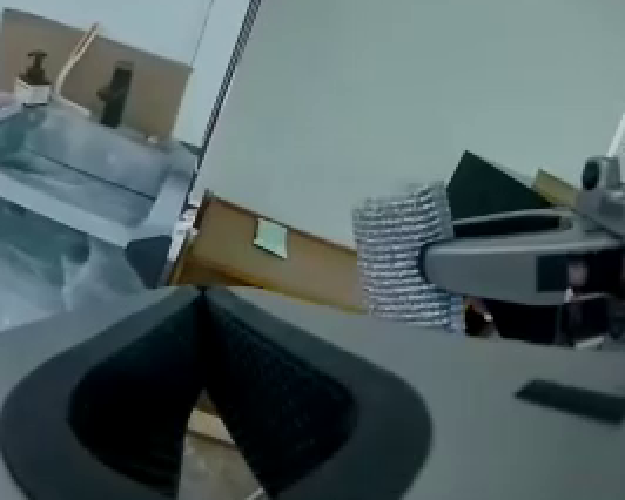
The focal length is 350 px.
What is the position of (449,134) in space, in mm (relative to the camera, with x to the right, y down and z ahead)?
(546, -407, 1366)

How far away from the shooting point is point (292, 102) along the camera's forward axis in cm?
115.2

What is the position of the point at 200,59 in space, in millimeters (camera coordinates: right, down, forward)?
(-275, -490, 803)

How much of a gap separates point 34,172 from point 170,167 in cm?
34.2

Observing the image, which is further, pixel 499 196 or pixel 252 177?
pixel 252 177

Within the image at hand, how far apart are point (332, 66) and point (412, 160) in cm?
48.8

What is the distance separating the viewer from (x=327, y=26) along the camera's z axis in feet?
3.395

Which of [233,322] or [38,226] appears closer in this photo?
[233,322]

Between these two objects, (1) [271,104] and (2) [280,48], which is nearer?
(2) [280,48]

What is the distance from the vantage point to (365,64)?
44.75 inches

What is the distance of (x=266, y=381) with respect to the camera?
90 mm

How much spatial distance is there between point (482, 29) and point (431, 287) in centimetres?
135.6

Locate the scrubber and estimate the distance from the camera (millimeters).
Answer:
[400, 252], 236 millimeters

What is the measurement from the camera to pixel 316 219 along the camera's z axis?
1.432 meters

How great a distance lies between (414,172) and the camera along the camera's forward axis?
1.416 metres

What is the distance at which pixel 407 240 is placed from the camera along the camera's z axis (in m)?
0.231

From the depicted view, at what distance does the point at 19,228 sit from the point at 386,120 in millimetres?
1191

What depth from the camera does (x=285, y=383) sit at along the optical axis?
0.276ft
